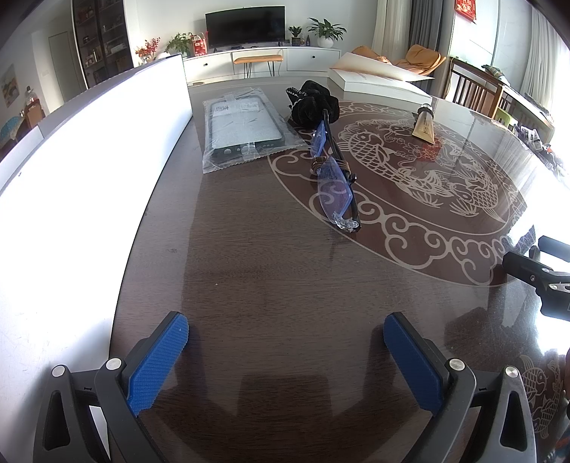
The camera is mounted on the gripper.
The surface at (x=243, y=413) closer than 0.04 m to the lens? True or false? false
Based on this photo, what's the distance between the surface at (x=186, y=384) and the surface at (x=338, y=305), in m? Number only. 0.087
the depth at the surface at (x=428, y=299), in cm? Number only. 11.3
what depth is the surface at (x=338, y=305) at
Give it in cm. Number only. 11.4
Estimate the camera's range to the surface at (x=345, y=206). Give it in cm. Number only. 13.5
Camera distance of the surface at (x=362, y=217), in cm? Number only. 15.2
